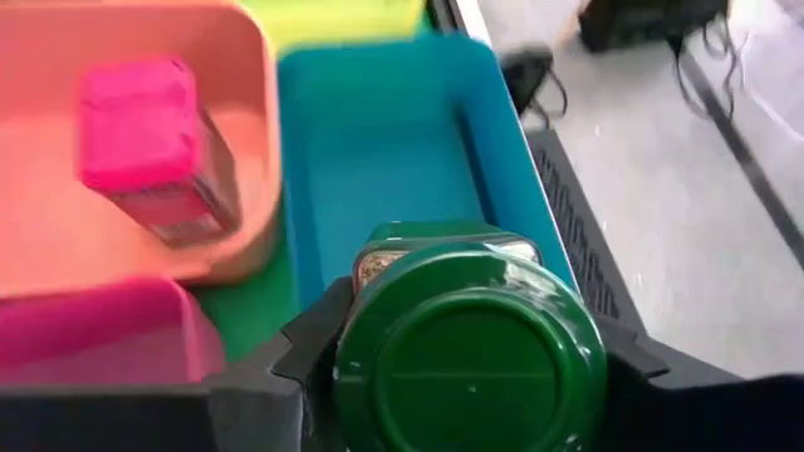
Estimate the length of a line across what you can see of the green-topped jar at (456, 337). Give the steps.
Physical size ≈ 4.0 cm
Edge pixels: (342, 337), (599, 337)
Size in the image = 599 − 342 = 257 px
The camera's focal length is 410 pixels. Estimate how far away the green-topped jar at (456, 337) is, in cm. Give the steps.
Distance from the camera = focal length × physical size / size in the image = 410 × 4.0 / 257 = 6.4 cm
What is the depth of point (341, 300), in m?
0.092
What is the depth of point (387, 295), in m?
0.064
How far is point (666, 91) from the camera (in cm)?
149.9
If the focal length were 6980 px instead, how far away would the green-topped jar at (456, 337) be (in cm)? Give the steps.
Distance from the camera = focal length × physical size / size in the image = 6980 × 4.0 / 257 = 108.6 cm
